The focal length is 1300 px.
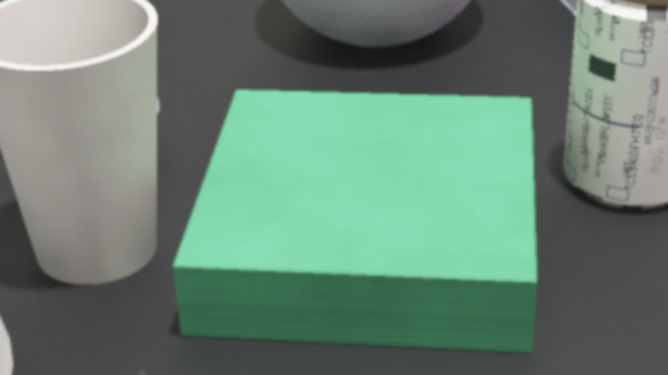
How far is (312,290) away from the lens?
52.7 cm

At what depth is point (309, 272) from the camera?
1.716 feet

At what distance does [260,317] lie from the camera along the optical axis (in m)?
0.538

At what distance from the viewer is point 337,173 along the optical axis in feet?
1.918

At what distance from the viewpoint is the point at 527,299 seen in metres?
0.518

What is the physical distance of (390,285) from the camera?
52.2 centimetres

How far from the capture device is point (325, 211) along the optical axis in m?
0.559

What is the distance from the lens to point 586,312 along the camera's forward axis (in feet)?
1.822

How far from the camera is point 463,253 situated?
0.529 meters
